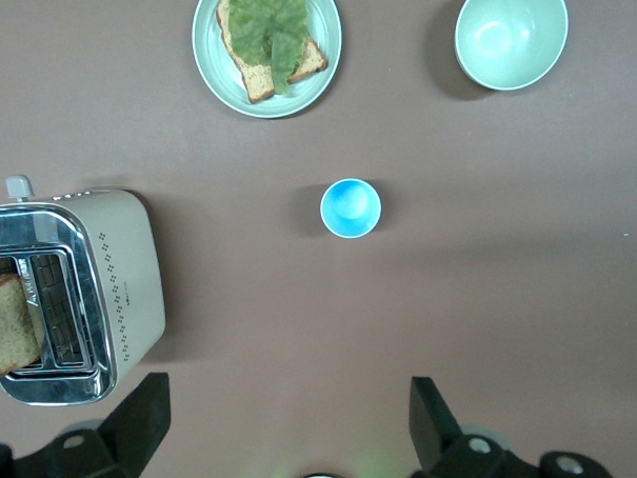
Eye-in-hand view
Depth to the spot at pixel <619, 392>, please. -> 65.6 cm
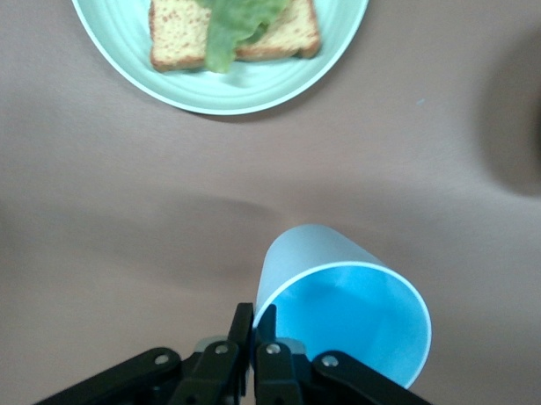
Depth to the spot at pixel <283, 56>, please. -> 23.9 cm
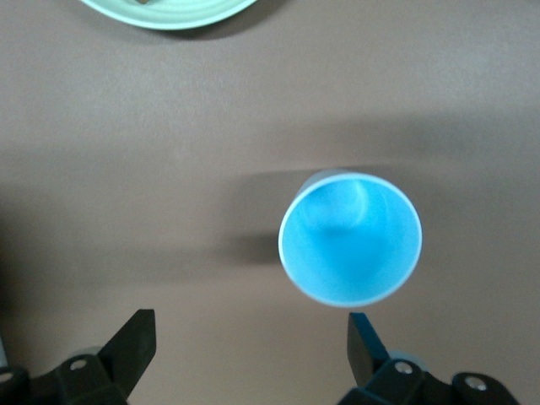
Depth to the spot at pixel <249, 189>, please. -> 25.7 cm
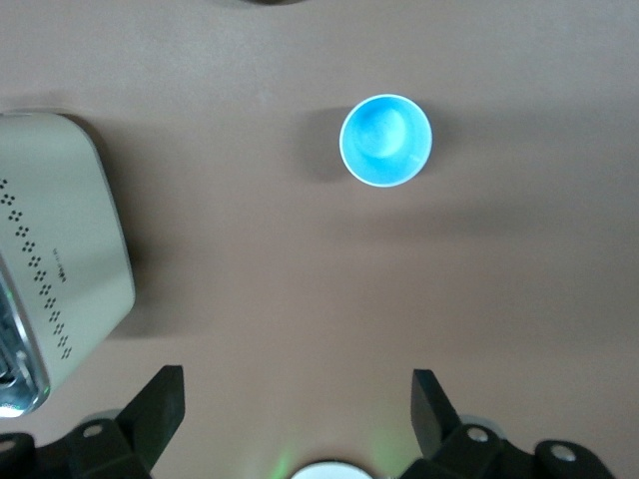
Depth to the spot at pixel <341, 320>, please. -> 49.2 cm
